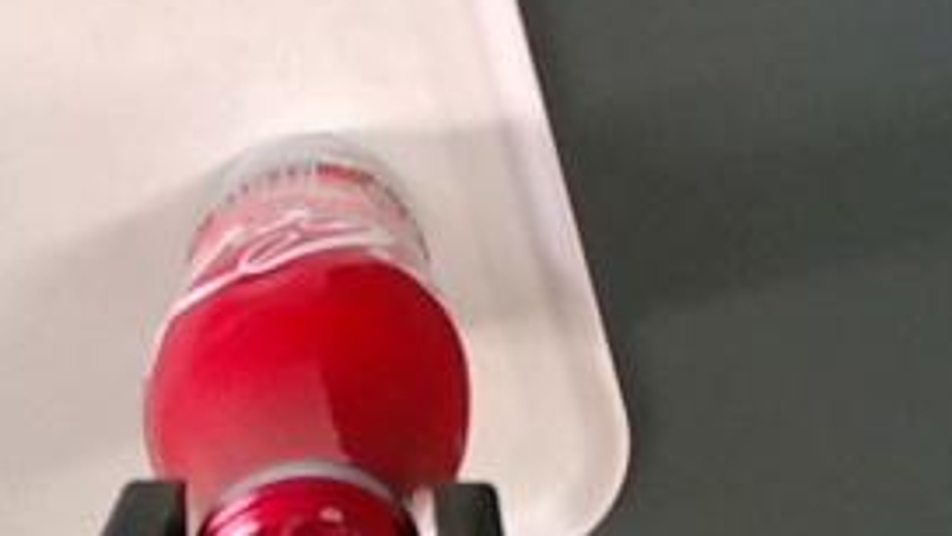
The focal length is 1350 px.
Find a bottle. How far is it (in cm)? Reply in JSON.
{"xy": [309, 373], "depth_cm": 17.6}
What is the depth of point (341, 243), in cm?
20.8
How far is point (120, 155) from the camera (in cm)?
30.1
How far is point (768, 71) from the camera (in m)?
0.303
